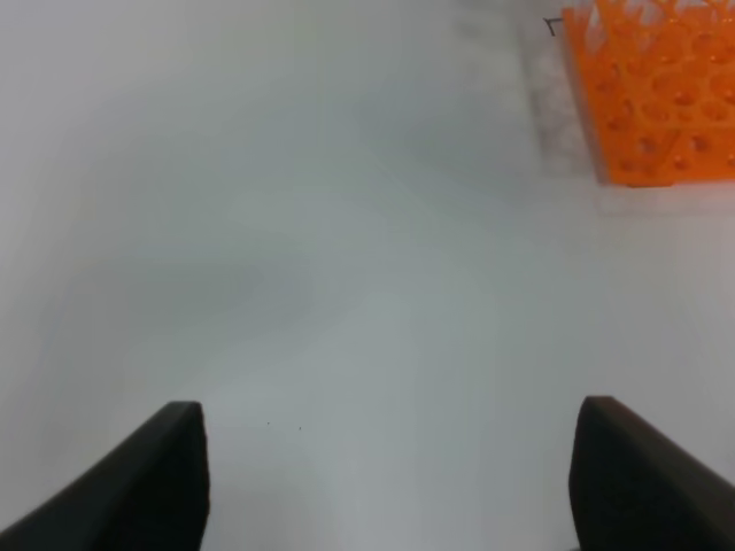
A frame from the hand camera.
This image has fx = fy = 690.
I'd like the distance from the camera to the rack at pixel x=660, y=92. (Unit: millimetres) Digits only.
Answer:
433
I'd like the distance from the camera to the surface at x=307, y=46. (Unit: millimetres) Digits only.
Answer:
507
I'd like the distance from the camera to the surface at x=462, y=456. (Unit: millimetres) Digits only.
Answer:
359
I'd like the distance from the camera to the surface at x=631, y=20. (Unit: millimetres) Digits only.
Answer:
460
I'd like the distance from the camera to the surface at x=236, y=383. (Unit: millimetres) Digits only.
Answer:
374
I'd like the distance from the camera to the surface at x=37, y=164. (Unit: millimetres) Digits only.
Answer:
442
